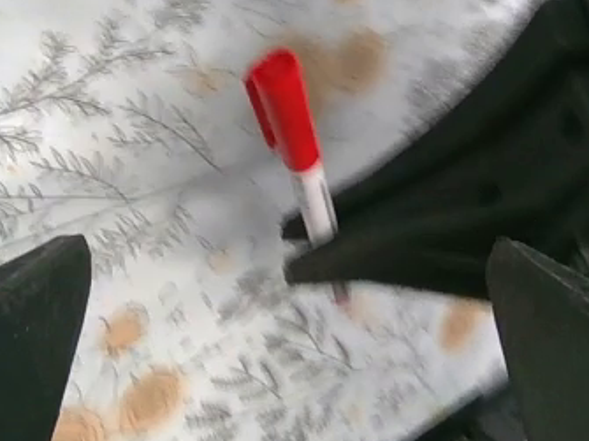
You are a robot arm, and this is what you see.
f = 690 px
What's the camera depth reading for the spot at pixel <347, 206>?
Options: 12.1 centimetres | 23.1 centimetres
23.1 centimetres

camera to the spot at pixel <438, 267> distance pls
Options: 9.1 centimetres | 37.7 centimetres | 14.6 centimetres | 23.5 centimetres
23.5 centimetres

What depth does the camera see the spot at pixel <95, 101> at?
Options: 33.0 centimetres | 23.3 centimetres
23.3 centimetres

Depth-wise, how much farther is the spot at pixel <115, 37> than the spot at pixel <296, 111>?
Options: 2.8 centimetres | 10.3 centimetres | 5.4 centimetres
5.4 centimetres

